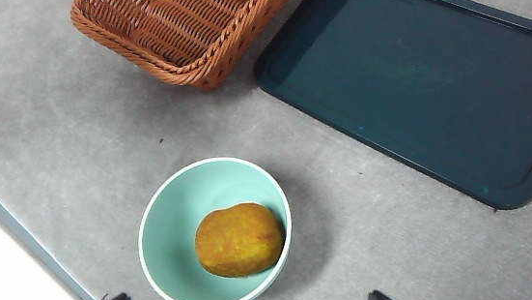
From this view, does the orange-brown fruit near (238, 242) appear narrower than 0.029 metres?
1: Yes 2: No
2: No
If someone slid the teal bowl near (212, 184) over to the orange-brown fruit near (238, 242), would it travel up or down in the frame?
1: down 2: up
1: down
